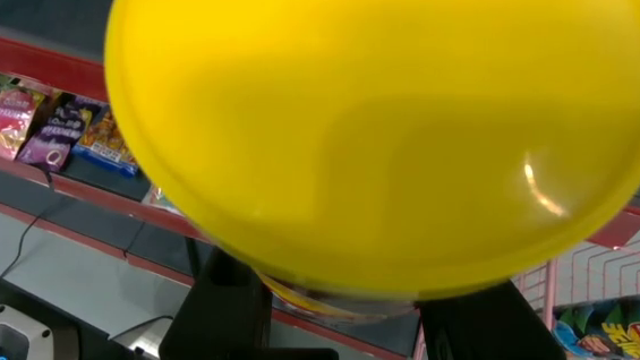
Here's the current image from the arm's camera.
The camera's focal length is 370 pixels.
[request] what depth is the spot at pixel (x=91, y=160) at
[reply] 76.8 centimetres.
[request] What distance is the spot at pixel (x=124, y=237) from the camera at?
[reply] 112.9 centimetres.
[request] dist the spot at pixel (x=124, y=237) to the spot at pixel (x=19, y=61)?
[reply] 85.6 centimetres.
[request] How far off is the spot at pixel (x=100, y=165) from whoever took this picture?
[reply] 76.8 centimetres.
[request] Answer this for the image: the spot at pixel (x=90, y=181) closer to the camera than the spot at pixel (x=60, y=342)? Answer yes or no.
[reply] No.
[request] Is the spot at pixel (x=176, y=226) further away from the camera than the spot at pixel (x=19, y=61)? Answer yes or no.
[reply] Yes.
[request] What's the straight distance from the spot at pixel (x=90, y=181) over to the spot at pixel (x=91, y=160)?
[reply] 4.5 centimetres.
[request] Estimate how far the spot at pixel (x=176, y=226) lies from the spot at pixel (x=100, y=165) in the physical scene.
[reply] 21.0 centimetres.
